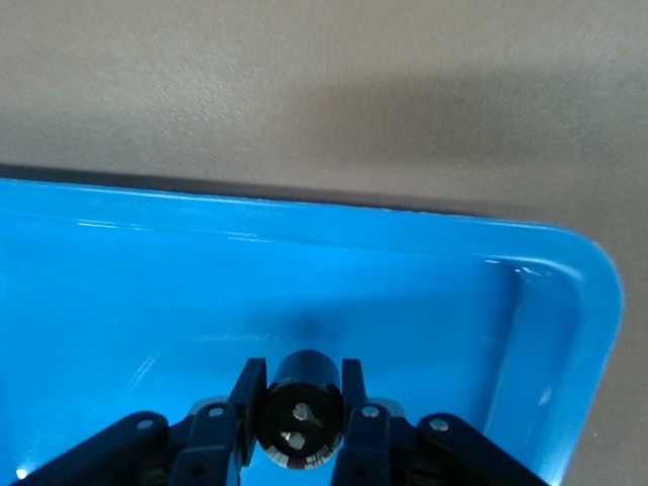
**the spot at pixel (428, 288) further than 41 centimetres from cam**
no

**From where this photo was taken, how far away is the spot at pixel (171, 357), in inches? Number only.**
7.8

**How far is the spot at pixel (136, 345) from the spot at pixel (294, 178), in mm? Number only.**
118

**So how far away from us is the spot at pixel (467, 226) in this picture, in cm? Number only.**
13.6

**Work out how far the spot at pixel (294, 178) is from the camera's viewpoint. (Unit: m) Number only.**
0.165

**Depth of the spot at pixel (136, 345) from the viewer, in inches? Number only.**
7.7

